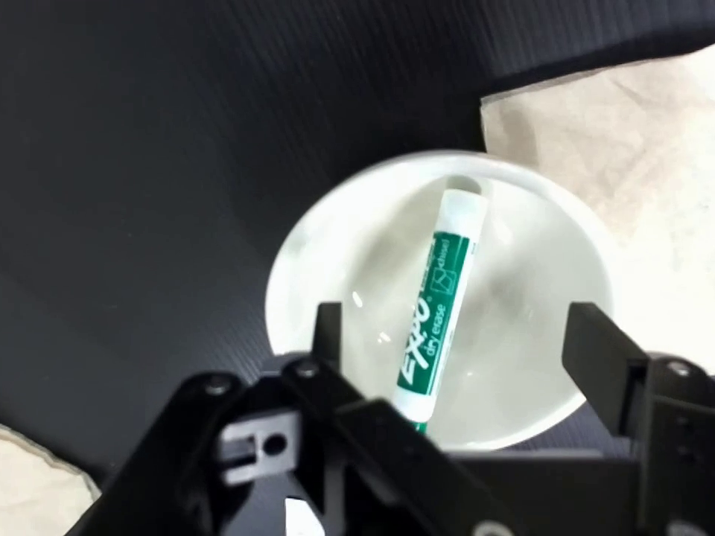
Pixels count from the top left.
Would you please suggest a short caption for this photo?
Green Expo marker in a white bowl
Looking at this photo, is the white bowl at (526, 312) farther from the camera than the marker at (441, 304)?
Yes.
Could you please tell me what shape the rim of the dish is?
The rim is round, looking slightly oval from this angle.
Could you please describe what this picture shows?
A black gripper is positioned over a white bowl holding a green and white Expo dry-erase marker, on a dark surface with pale, crinkled brownish sheets nearby.
